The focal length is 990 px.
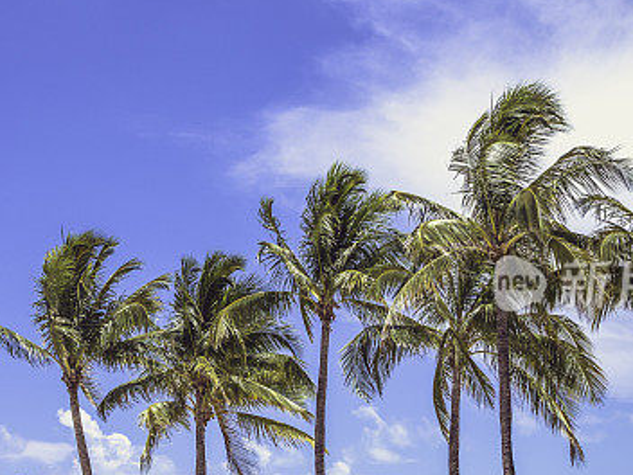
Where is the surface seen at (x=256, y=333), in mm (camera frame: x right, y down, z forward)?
(-1761, 2802, 28762)

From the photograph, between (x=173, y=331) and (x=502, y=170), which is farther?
(x=173, y=331)

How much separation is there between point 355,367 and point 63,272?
805 cm

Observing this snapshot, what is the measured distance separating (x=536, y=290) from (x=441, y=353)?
379 cm

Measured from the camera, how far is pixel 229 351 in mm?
28066

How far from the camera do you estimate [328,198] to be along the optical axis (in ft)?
84.6

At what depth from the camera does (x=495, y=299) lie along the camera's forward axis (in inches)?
854

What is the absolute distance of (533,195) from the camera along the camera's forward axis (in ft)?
65.2

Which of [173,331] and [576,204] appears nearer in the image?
[576,204]

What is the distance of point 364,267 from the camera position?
25.7 m

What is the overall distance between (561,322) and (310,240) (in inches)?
253

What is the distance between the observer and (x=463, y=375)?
2516 centimetres

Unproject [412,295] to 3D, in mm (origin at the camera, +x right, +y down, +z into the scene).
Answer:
(1922, 1211, 20728)

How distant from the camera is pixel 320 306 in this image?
25318mm

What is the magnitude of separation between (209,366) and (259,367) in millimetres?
2854

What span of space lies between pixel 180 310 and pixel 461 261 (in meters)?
8.85

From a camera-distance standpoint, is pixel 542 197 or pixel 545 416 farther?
pixel 545 416

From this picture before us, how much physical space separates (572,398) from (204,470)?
32.9 feet

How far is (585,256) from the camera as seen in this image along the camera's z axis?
2072cm

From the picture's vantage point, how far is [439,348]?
80.6 ft

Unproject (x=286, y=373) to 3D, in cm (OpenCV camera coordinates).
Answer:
(-88, 398, 2901)
